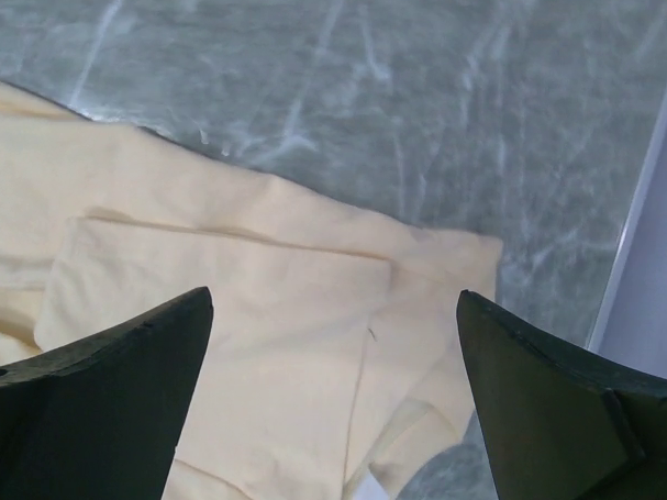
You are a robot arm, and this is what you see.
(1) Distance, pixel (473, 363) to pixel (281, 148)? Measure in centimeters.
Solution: 18.8 cm
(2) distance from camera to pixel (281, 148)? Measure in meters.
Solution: 0.272 m
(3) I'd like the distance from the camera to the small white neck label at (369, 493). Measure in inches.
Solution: 12.1 in
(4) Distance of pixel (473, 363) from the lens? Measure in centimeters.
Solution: 13.1 cm
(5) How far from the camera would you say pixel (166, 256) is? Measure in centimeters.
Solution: 26.4 cm
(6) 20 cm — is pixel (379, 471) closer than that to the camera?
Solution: no
